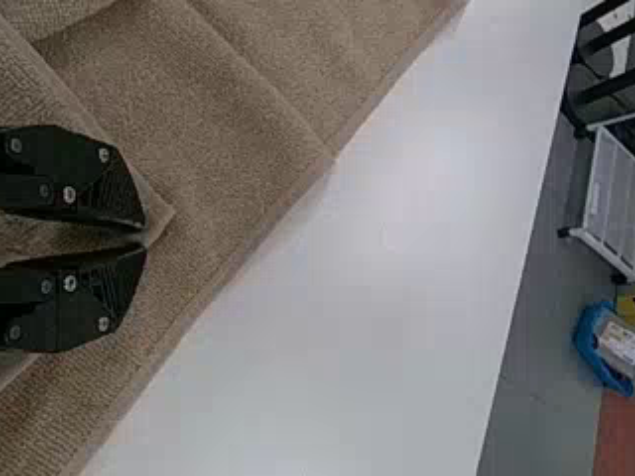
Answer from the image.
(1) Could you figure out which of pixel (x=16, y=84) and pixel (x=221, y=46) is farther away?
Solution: pixel (x=221, y=46)
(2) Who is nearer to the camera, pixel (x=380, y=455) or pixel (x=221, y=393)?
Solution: pixel (x=221, y=393)
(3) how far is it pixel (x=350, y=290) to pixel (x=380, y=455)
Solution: around 0.098 m
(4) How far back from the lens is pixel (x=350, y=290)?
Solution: around 0.265 m
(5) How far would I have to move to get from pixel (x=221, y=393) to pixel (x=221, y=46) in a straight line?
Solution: around 0.183 m
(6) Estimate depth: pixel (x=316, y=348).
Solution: around 0.247 m
